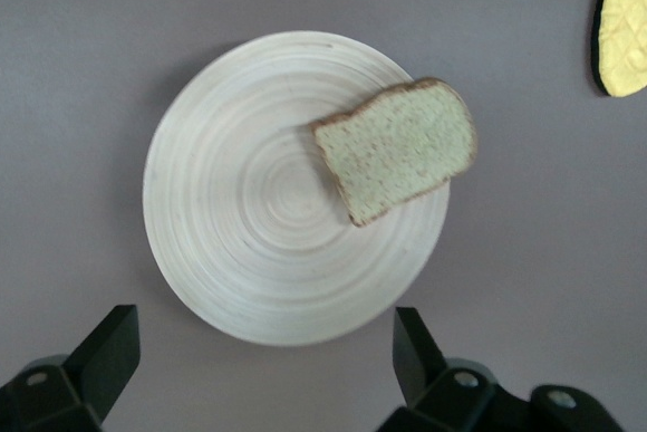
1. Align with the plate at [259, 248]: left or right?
Left.
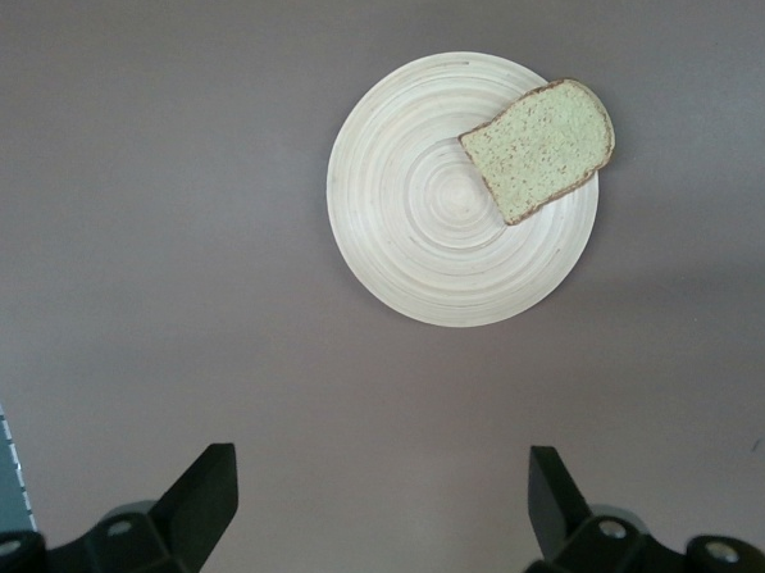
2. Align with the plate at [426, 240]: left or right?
Right.
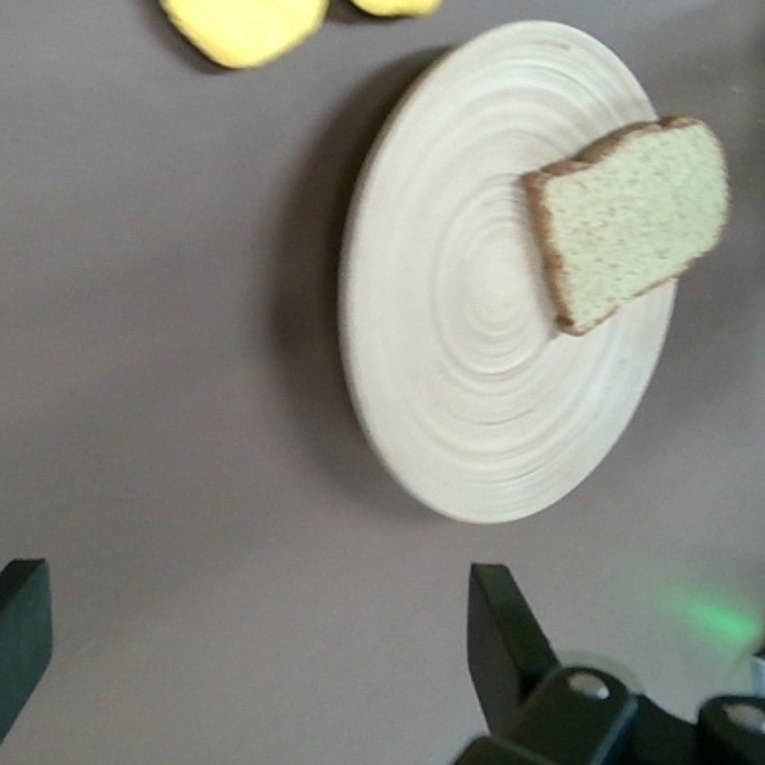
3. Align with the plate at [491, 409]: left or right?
Right.
